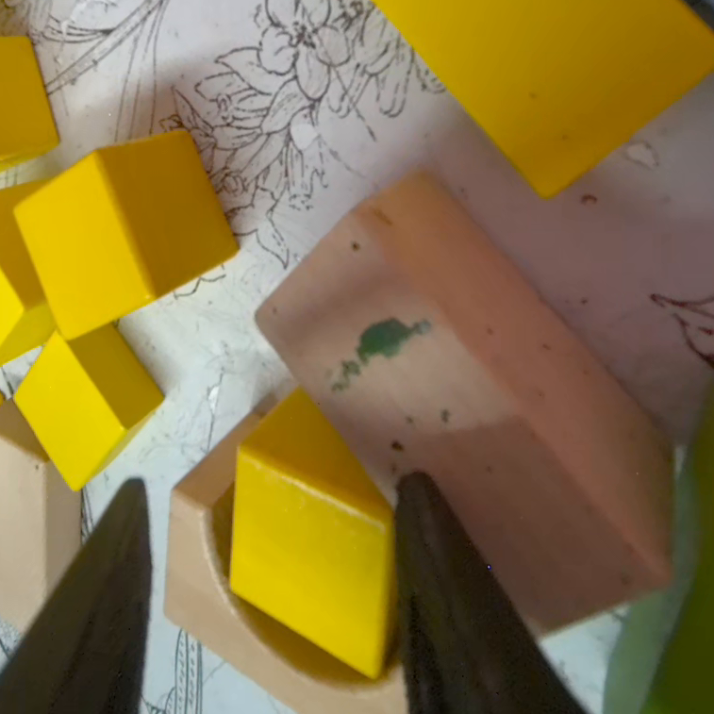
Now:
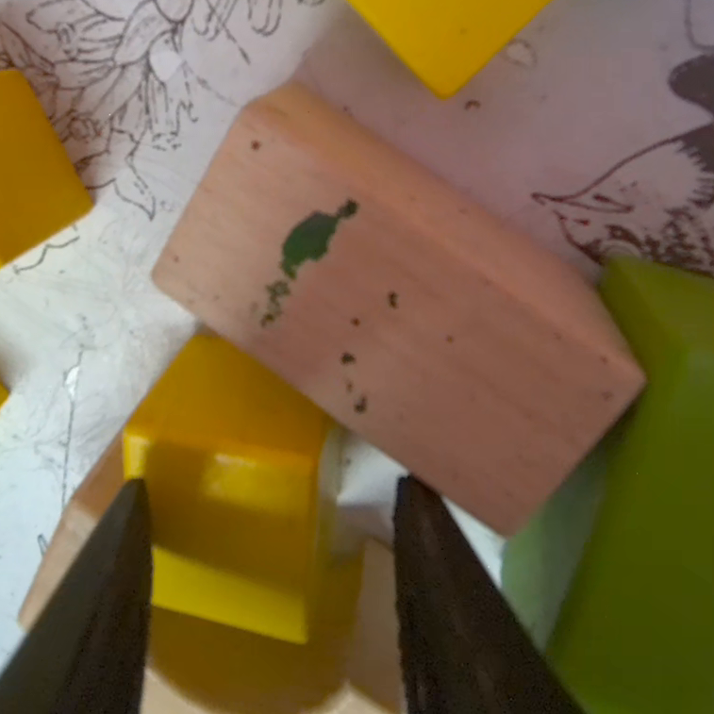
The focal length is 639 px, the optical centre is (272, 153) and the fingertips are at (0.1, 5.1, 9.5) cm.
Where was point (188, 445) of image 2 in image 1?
[286, 481]
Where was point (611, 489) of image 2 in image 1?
[682, 619]
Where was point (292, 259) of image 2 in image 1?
[367, 349]
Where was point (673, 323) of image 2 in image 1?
out of view
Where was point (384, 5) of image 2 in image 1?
[491, 108]
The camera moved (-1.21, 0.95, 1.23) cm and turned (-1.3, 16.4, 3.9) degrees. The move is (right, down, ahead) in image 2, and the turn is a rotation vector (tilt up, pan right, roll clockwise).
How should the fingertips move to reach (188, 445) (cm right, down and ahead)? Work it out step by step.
In image 1: (286, 481)
Lens distortion: small
With the camera's turn undone = (286, 481) rotated by (1.3, -16.4, -3.9) degrees = (123, 477)
Parallax in x = 123 − 188 = -65 px
Pixels from centre = 123 − 272 = -149 px
Depth = (focal length × move right − pixels from centre × move ahead) / parallax = (639 × (-1.21) − (-149) × 1.23) / (-65) = (-773.19 − (-183.27)) / (-65) = -589.92 / (-65) = 9.1 cm
Right of the camera ≈ -1.2 cm
Down from the camera ≈ 3.9 cm
From the fingertips = (right, down, depth) − fingertips = (-1.2, 3.9, 9.1) − (0.1, 5.1, 9.5) = (-1.3, -1.2, -0.4) cm
Is that point where the fingertips would close? maybe
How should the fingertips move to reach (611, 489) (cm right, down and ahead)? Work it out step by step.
In image 1: (682, 619)
Lens distortion: small
With the camera's turn undone = (682, 619) rotated by (1.3, -16.4, -3.9) degrees = (480, 521)
Parallax in x = 480 − 611 = -131 px
Pixels from centre = 480 − 272 = 208 px
Depth = (focal length × move right − pixels from centre × move ahead) / parallax = (639 × (-1.21) − 208 × 1.23) / (-131) = (-773.19 − 255.84) / (-131) = -1029.03 / (-131) = 7.9 cm
Right of the camera ≈ 4.2 cm
Down from the camera ≈ 3.9 cm
From the fingertips = (right, down, depth) − fingertips = (4.2, 3.9, 7.9) − (0.1, 5.1, 9.5) = (4.1, -1.2, -1.6) cm
Is that point where the fingertips would close? no
